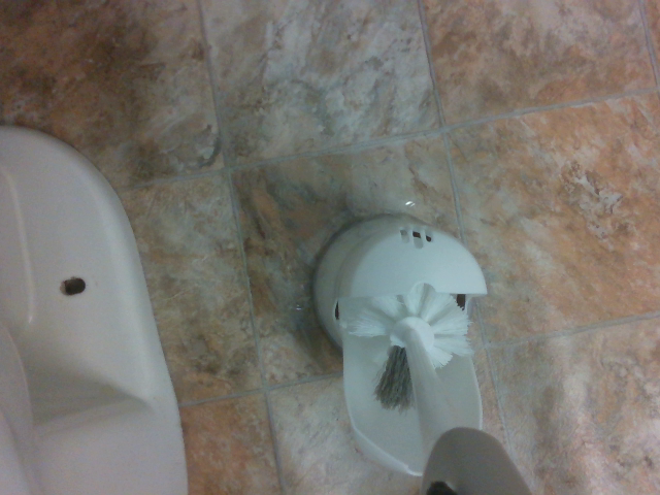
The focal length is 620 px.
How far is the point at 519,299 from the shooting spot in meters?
0.546

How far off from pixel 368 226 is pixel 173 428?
23.6cm

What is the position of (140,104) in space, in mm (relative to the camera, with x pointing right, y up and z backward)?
(-169, 122, -562)

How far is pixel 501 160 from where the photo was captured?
21.85 inches

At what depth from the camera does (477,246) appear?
551 millimetres

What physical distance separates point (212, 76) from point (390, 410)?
33.3cm

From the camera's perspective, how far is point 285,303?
21.65 inches

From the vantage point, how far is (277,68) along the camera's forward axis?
0.564 meters

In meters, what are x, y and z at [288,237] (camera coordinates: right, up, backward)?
(-0.038, 0.003, -0.554)

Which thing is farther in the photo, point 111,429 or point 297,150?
point 297,150

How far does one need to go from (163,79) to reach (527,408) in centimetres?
42.9

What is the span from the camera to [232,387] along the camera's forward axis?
544 mm

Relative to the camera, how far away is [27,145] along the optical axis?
54.1 cm

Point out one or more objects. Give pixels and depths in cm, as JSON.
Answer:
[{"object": "tiled floor", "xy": [330, 103], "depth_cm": 56.2}]

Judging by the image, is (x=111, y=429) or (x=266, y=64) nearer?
(x=111, y=429)

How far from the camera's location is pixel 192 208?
0.557 meters

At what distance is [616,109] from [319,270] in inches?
11.75
